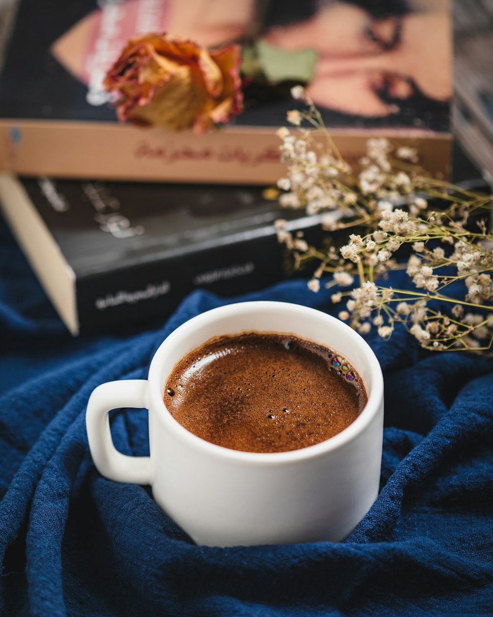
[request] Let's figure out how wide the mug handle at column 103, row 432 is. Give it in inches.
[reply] I'd say 0.9 inches.
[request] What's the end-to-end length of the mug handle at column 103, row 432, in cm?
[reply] I'd say 3.5 centimeters.
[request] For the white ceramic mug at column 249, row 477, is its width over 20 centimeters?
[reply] No.
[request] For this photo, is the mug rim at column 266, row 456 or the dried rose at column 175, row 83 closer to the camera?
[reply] That's the mug rim.
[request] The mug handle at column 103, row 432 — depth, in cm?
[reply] Looks like 37.8 centimeters.
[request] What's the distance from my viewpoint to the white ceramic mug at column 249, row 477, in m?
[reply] It's 0.338 meters away.
